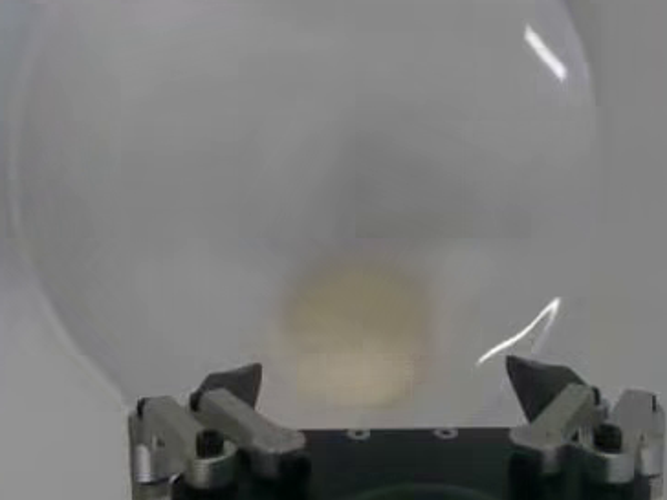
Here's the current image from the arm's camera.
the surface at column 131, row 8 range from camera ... 0.29 m
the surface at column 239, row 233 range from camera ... 0.32 m
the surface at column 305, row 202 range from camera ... 0.33 m
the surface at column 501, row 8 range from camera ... 0.32 m
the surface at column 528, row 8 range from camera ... 0.32 m
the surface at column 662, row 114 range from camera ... 0.37 m
